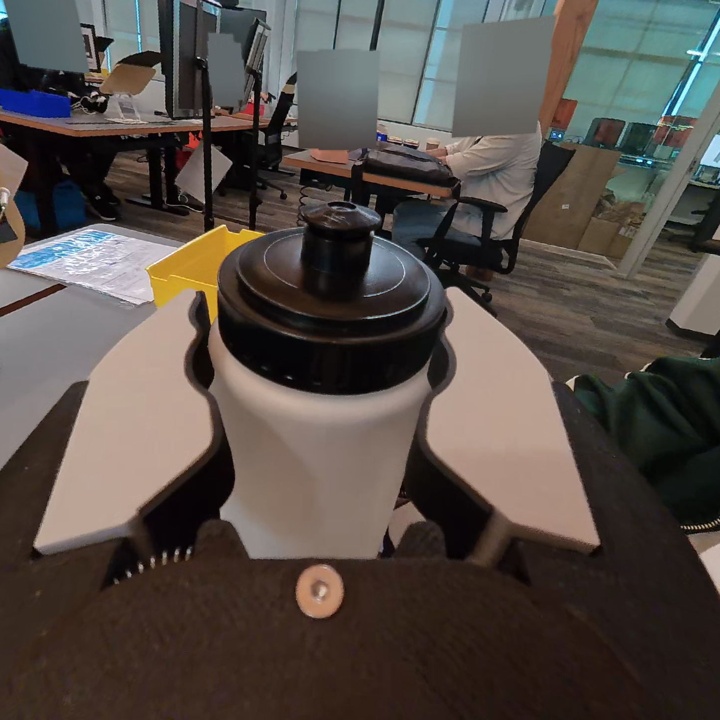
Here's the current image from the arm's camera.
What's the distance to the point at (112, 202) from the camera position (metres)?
2.878 metres
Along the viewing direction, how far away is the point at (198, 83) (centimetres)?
111.7 centimetres
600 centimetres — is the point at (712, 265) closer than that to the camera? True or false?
true
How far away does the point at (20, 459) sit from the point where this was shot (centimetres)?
6.8 centimetres
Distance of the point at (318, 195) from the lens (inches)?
153.5 inches
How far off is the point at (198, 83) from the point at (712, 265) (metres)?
3.050 metres
